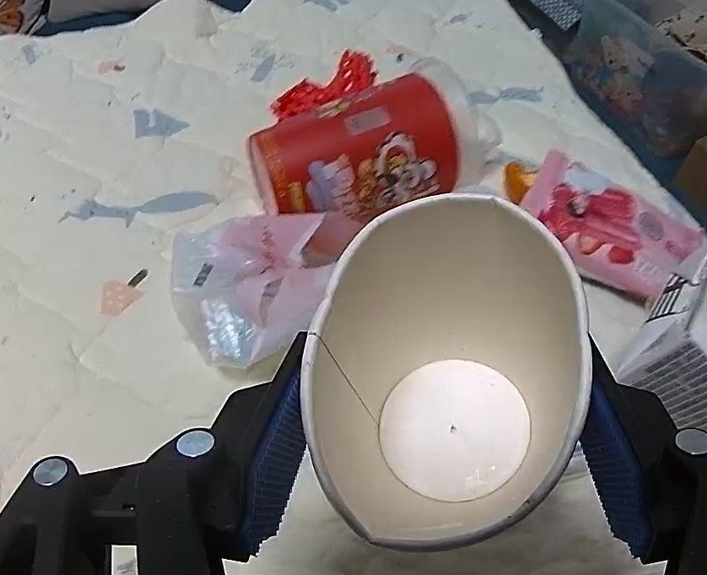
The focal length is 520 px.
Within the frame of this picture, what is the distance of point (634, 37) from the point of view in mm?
871

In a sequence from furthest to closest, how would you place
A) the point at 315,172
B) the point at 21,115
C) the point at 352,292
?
the point at 21,115 > the point at 315,172 > the point at 352,292

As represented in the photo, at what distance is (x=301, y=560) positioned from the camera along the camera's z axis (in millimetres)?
192

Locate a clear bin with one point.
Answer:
(669, 78)

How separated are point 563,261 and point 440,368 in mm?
52

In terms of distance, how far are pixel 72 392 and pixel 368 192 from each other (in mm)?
186

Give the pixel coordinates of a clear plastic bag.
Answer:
[246, 279]

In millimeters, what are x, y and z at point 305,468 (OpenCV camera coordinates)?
(-23, 79, 218)

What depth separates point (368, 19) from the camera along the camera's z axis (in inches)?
19.01

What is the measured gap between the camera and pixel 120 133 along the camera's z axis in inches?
13.74

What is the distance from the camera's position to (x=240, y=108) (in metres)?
0.380

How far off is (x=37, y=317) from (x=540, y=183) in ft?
1.009

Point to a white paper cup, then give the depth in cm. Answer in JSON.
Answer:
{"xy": [450, 372], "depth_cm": 14.4}

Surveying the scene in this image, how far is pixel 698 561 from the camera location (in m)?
0.051

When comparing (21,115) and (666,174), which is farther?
(666,174)

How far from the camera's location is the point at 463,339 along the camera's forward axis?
5.53 inches

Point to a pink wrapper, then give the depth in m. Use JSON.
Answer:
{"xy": [610, 229], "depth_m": 0.278}

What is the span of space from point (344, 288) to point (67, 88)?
1.310ft

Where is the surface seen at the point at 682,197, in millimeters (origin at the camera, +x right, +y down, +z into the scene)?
(631, -161, 849)

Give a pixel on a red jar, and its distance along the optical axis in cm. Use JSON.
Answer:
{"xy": [356, 153], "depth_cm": 25.8}

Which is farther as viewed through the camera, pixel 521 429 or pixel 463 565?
pixel 463 565

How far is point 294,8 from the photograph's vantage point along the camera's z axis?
1.577 ft

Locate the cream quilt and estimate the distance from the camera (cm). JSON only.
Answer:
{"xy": [18, 297], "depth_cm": 25.6}
